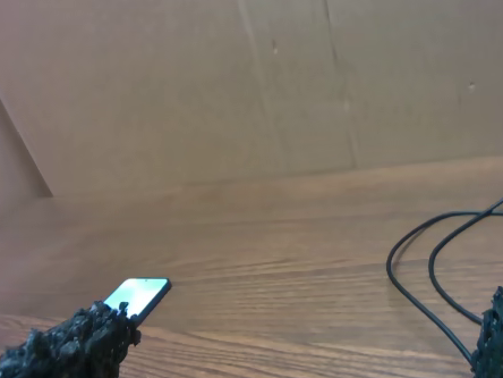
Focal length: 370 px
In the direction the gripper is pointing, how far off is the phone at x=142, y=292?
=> 11.1 inches
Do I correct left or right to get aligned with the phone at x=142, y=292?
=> Left
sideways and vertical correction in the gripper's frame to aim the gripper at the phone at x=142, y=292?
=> 8.0 inches left, 9.0 inches down
